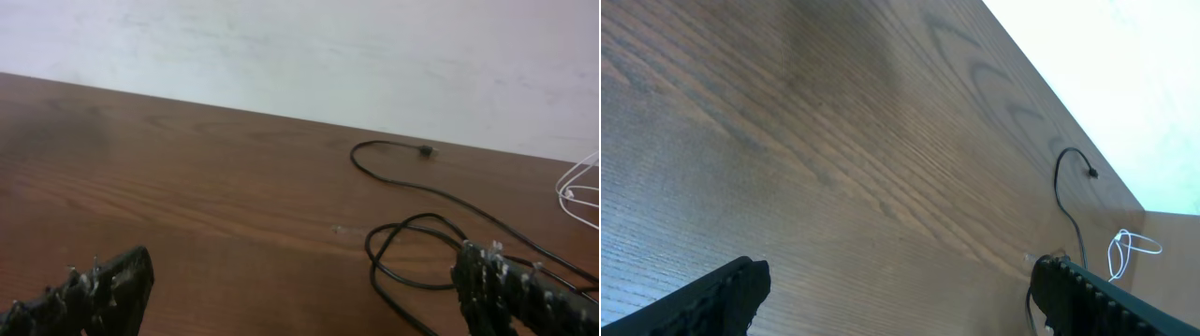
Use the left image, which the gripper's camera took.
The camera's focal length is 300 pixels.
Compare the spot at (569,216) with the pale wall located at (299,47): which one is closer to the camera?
spot at (569,216)
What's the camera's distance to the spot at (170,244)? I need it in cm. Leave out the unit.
31.4
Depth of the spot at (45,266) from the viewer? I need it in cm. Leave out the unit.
27.6
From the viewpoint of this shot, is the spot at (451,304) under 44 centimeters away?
Yes
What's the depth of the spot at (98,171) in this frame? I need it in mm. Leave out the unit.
406
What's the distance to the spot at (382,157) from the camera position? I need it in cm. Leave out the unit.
52.2
